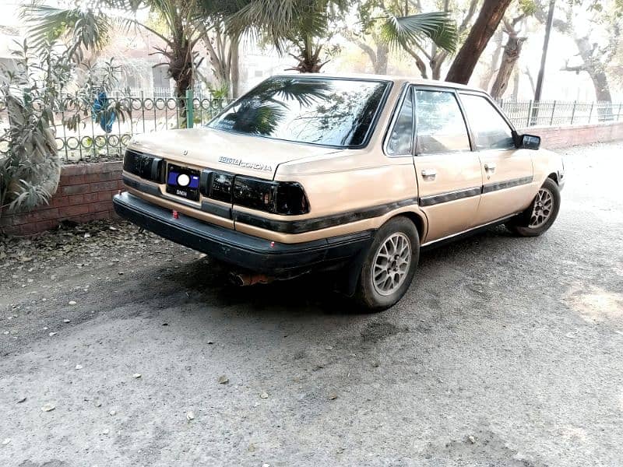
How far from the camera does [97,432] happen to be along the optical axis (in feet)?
8.26

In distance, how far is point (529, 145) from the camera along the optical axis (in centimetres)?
508

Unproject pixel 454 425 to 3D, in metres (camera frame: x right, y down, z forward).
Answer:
(0.76, 1.02, 2.69)

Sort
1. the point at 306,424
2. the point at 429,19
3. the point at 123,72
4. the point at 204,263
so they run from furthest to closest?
1. the point at 429,19
2. the point at 123,72
3. the point at 204,263
4. the point at 306,424

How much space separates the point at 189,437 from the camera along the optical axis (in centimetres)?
251

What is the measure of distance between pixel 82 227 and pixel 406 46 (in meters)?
6.04

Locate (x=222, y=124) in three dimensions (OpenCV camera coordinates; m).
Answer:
(-0.76, -0.93, 4.30)

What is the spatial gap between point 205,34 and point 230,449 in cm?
739

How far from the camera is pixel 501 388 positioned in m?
3.04

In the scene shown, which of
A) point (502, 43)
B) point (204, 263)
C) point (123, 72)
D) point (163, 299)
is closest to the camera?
point (163, 299)

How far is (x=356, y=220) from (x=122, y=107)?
3.53 m

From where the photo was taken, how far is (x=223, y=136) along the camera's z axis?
392cm

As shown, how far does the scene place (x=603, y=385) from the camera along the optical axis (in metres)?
3.12

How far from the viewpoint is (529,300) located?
4.36 metres

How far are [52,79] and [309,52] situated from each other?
5.12m

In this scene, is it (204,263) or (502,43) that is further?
(502,43)

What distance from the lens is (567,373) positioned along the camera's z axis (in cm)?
324

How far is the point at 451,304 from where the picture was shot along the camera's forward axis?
422cm

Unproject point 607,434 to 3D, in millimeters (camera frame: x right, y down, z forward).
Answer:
(1558, 1061, 2668)

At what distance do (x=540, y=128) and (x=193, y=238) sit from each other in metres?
13.3

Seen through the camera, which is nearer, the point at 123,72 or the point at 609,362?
the point at 609,362

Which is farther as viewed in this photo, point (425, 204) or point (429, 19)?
point (429, 19)

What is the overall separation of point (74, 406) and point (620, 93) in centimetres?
6023
